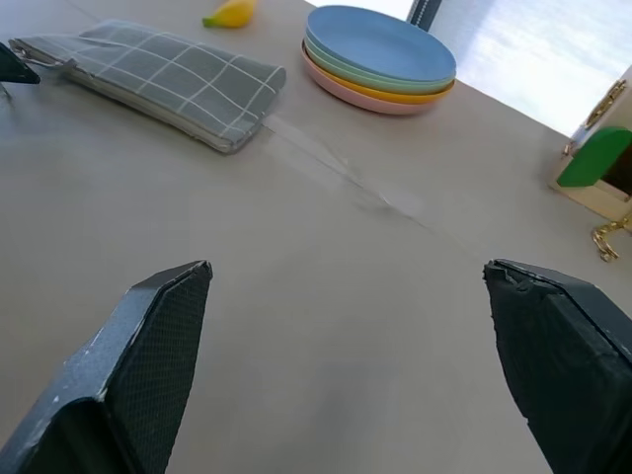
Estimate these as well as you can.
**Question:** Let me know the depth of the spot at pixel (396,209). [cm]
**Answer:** around 34.1 cm

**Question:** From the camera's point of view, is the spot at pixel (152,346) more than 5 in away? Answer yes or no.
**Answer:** no

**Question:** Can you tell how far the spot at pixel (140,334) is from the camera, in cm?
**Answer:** around 6.4 cm

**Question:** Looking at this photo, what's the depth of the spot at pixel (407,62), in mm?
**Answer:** around 500 mm

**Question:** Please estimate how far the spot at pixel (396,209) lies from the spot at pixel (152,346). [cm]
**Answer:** around 29.5 cm

